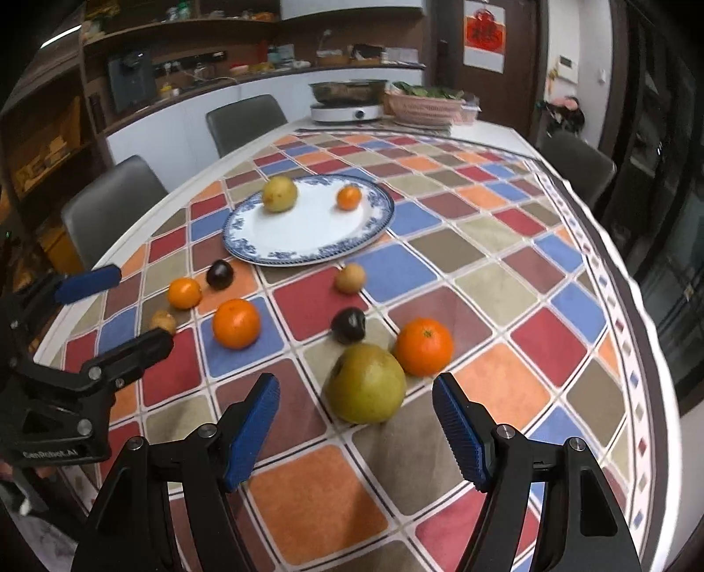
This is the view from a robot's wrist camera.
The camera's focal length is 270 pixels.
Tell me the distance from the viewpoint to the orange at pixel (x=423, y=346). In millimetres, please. 168 millimetres.
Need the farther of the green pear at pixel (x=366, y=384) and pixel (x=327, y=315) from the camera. Pixel (x=327, y=315) sits farther back.
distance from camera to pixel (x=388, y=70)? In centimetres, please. 134.2 centimetres, roughly.
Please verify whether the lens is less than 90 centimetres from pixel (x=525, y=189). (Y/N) Y
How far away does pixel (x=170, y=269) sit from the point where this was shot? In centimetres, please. The camera is 28.3 centimetres from pixel (x=170, y=269).
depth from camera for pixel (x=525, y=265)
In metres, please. 0.261 metres, roughly.
